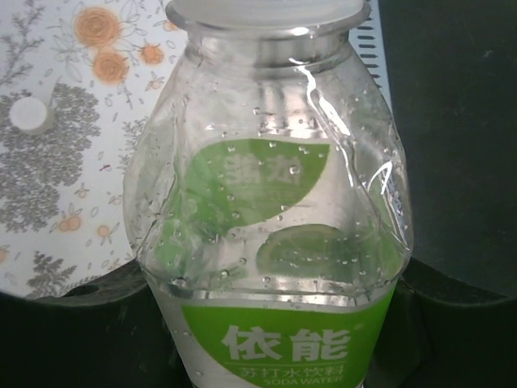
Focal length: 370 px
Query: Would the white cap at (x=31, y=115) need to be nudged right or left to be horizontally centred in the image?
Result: Right.
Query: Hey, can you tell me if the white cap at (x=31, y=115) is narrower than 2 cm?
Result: No.
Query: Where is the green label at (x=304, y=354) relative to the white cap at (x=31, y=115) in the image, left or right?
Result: Right.
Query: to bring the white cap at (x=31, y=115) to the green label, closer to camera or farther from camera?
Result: Closer.
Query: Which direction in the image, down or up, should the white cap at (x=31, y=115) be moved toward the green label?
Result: Down.
